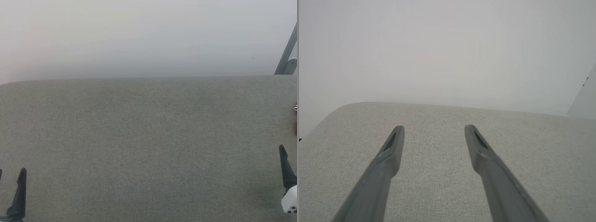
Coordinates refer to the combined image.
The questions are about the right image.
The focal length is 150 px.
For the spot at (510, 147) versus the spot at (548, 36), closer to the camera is the spot at (510, 147).
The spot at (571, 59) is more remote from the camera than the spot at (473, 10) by 16.0 centimeters.
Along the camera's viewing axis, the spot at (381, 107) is 45.7 centimeters out.
